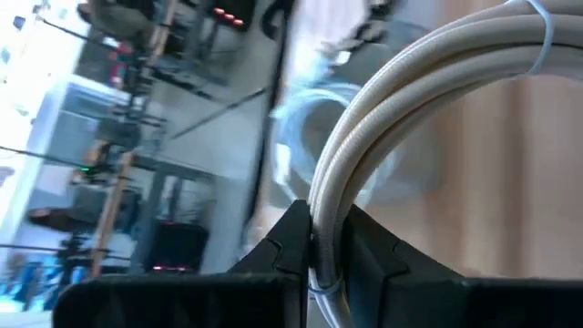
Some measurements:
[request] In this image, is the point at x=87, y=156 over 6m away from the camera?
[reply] no
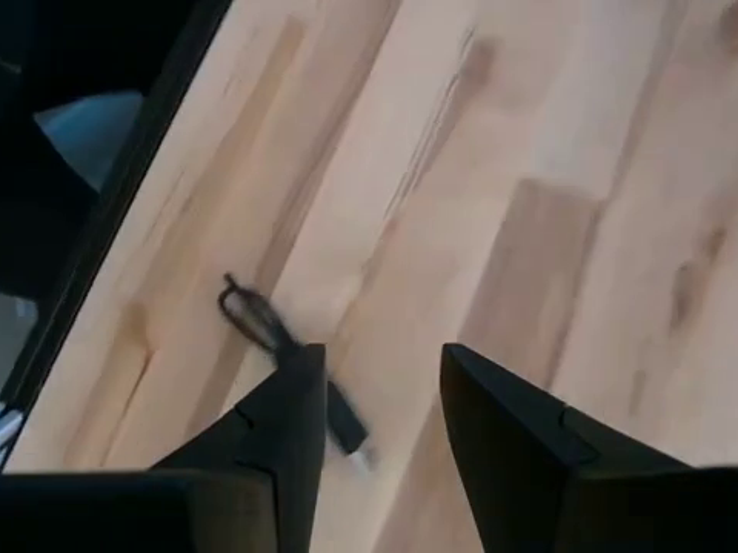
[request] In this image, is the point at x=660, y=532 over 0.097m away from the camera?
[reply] no
